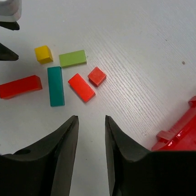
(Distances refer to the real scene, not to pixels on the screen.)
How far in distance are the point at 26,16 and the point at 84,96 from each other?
214mm

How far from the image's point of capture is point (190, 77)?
33.8cm

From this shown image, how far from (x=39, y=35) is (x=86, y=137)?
0.739 feet

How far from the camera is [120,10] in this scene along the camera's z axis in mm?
359

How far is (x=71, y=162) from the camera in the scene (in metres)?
0.125

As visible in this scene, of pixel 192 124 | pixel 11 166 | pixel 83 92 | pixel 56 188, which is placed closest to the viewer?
pixel 11 166

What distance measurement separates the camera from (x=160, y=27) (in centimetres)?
35.0

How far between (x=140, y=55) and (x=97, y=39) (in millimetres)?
91

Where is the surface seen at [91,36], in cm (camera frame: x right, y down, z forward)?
(-1.2, -12.3, 35.7)

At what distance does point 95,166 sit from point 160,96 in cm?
17.9

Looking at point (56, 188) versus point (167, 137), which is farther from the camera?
point (167, 137)

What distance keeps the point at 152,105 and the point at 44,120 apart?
21.0 cm

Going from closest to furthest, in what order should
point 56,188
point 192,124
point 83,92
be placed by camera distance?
1. point 56,188
2. point 192,124
3. point 83,92

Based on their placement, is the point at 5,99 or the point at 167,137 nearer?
the point at 167,137

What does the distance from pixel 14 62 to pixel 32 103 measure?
0.093 meters

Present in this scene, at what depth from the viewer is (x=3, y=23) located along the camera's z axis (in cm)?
24.7

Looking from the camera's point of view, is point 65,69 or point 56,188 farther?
point 65,69

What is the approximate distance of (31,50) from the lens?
36.1 centimetres

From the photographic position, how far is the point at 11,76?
0.358m

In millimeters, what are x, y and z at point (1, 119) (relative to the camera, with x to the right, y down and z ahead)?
(-191, 42, 351)

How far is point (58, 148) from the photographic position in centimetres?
8.3

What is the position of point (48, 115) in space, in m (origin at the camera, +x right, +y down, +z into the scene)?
(-0.097, 0.034, 0.346)

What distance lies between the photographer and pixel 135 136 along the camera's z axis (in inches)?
13.13
